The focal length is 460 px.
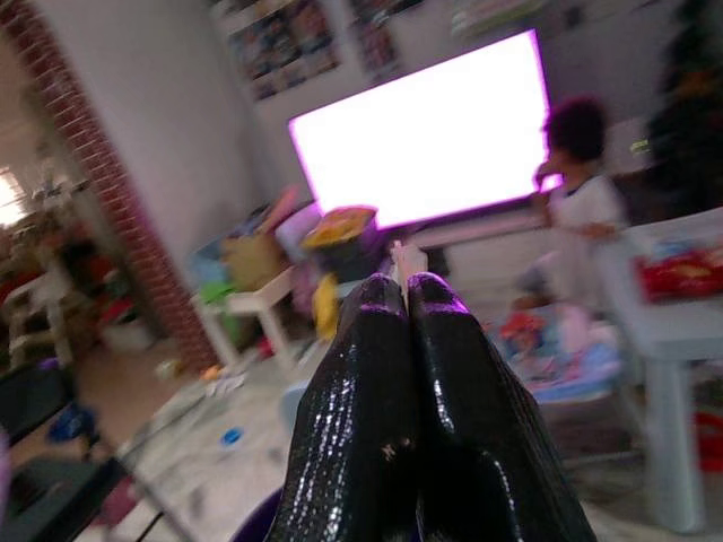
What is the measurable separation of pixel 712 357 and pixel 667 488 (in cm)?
27.8

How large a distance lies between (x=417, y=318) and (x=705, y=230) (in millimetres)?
1183

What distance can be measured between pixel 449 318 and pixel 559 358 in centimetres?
126.5

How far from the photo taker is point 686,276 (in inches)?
32.82

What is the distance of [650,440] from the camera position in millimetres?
851

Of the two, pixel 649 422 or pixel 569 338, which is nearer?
pixel 649 422

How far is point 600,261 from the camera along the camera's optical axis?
3.426 feet

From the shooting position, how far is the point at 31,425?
3.396ft

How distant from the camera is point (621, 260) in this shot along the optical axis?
1.02 m

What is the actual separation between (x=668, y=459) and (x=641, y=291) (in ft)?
1.01

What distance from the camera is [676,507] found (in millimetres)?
865

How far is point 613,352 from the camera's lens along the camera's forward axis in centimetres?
96.5

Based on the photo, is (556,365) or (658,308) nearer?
(658,308)

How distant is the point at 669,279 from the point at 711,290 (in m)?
0.07

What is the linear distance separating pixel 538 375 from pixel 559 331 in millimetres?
169

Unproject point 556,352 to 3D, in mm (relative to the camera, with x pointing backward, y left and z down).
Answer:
(-1250, -537, 245)

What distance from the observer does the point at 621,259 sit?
3.349 ft

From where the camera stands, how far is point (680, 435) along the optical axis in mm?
826

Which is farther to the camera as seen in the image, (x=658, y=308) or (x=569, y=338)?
(x=569, y=338)

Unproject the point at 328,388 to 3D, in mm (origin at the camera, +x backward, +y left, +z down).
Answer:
(-62, 4, 17)

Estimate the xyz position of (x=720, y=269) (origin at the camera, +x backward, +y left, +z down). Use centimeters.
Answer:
(-81.9, -64.5, 1.1)
